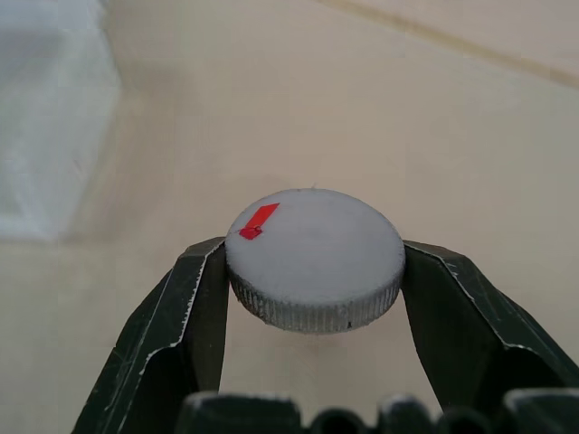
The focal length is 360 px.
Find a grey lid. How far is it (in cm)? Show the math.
Position in the image: (318, 268)
Edges: (227, 261), (403, 261)
Apparent size = 403 - 227 = 176 px
Actual size: about 4.3 cm
Depth = focal length * actual size / apparent size = 360 * 4.3 / 176 = 8.8 cm
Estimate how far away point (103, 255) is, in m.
0.143
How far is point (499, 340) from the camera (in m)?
0.059
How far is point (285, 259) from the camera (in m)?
0.087
